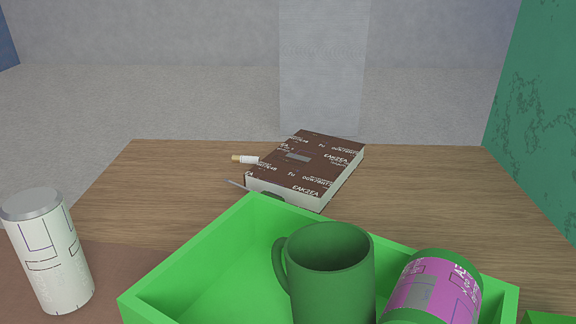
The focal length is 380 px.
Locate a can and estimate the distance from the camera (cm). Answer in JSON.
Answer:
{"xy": [48, 249], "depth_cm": 36.2}

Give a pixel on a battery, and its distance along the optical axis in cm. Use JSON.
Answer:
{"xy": [245, 159], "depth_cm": 68.4}

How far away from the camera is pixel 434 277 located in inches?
12.02

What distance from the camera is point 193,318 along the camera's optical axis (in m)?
0.400

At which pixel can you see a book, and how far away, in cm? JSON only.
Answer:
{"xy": [306, 169], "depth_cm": 61.6}

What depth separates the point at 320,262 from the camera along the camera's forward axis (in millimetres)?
365

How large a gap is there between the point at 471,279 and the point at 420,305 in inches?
2.60

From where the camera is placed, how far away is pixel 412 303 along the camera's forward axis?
0.283 meters

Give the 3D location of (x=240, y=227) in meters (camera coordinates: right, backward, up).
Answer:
(-0.058, -0.460, -0.080)

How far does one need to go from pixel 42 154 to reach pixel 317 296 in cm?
239.7

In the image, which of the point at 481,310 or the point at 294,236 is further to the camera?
the point at 481,310

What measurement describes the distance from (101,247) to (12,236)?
6.06 inches

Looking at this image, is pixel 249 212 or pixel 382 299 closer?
pixel 382 299

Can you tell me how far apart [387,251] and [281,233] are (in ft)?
0.442

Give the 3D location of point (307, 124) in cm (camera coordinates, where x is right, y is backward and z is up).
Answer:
(12.3, -238.8, 23.6)

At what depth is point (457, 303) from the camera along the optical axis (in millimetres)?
286

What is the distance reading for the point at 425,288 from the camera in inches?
11.61

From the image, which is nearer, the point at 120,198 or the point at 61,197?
the point at 61,197

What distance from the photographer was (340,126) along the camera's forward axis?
2385 millimetres

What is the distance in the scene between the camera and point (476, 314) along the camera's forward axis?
0.978 ft

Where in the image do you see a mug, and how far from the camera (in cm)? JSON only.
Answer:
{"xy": [328, 288], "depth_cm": 28.8}
